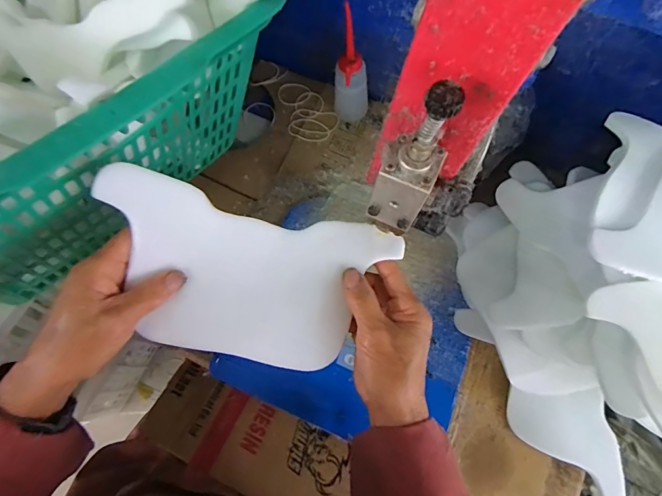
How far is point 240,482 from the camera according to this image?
0.51m

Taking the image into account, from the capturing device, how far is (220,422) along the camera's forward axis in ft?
1.78

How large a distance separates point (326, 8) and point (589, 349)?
0.53 meters

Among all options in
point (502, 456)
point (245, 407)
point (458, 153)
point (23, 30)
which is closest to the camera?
point (458, 153)

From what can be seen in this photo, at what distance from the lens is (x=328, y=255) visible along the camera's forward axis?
0.36m

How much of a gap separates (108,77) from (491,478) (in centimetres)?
58.2

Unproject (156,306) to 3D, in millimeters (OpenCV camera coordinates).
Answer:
(-140, 46, 306)

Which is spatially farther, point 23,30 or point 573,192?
point 573,192

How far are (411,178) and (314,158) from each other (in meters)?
0.38

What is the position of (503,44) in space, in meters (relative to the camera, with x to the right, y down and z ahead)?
(0.078, -0.093, 0.191)

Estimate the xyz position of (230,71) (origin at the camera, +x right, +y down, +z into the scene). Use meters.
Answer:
(-0.098, -0.170, 0.375)

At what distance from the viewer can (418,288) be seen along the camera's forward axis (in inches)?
22.09

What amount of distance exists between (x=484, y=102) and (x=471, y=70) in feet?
0.07

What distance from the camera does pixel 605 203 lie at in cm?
39.0

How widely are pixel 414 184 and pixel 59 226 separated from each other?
0.30 metres

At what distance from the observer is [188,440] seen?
52.9cm

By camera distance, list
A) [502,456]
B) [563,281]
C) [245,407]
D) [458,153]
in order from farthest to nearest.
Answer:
[245,407], [502,456], [563,281], [458,153]

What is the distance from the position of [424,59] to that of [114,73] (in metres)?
0.25

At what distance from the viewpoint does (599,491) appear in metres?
0.50

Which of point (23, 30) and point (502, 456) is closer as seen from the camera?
point (23, 30)

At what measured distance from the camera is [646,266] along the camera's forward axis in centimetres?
38.2

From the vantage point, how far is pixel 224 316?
0.33m
